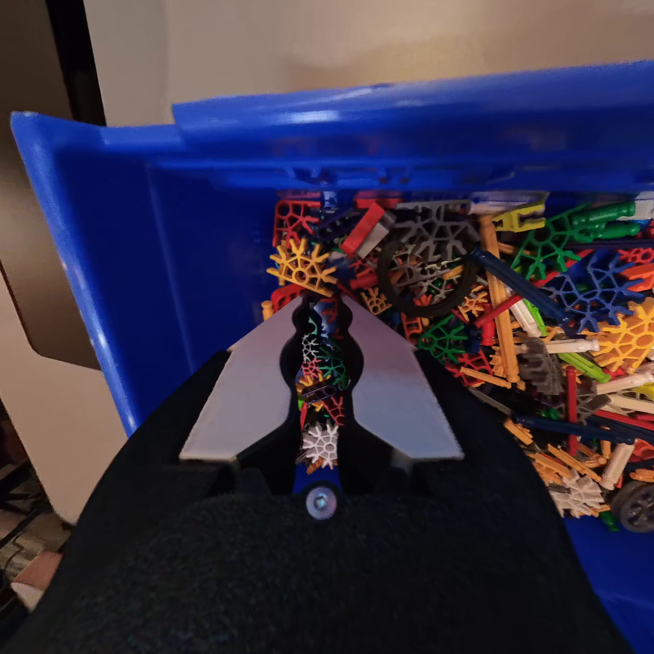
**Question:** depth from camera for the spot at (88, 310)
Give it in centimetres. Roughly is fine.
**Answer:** About 7 centimetres.

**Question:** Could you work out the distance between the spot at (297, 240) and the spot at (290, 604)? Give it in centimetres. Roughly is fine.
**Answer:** I'd say 13 centimetres.

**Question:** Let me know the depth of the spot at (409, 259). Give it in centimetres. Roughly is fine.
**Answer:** About 13 centimetres from the camera.

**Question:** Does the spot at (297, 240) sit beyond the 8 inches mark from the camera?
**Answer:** no

